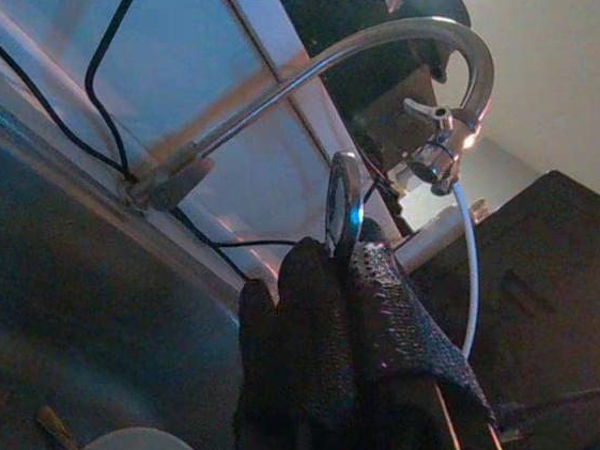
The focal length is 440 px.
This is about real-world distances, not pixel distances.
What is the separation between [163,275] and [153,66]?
201 mm

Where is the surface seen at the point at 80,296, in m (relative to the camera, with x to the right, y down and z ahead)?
(-0.205, 0.067, 0.401)

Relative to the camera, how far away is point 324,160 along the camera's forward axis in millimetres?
559

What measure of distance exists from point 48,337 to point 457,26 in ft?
1.475

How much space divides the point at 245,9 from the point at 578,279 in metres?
0.454

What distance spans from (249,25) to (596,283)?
456mm

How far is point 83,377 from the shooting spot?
433 mm

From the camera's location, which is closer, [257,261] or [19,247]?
[19,247]

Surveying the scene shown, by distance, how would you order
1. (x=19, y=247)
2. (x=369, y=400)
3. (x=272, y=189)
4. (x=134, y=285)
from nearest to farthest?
1. (x=369, y=400)
2. (x=19, y=247)
3. (x=134, y=285)
4. (x=272, y=189)

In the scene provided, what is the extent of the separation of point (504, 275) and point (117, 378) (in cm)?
46.0

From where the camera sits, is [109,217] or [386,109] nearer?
[109,217]

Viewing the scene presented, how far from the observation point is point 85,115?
400 millimetres

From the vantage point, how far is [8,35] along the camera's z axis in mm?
344

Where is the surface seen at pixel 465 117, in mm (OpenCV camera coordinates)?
(117, -76, 307)

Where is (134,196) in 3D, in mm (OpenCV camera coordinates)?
(-160, -27, 417)

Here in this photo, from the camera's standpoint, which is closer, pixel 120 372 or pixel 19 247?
pixel 19 247

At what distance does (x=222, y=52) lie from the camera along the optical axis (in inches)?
16.44

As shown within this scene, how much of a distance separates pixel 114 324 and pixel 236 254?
7.95 inches

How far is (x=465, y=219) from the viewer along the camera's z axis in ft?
1.229

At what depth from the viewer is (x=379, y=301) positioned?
0.221 ft

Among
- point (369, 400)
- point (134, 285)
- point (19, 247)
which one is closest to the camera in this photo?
point (369, 400)

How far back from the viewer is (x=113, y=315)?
0.429 meters

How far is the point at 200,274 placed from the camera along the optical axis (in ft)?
1.584
